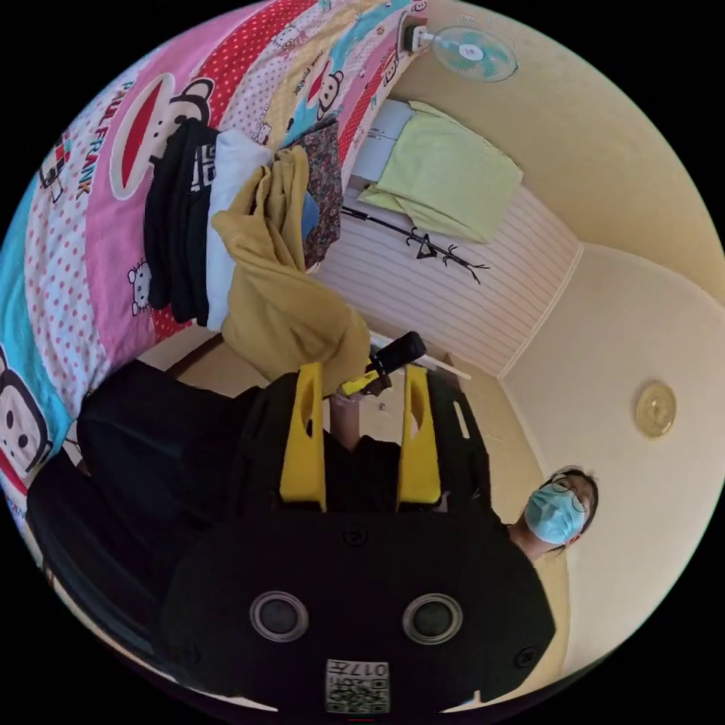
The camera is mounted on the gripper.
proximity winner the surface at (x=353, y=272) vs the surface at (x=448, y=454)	The surface at (x=448, y=454).
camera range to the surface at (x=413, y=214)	135 cm.
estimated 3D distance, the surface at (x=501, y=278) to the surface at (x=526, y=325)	64 cm.
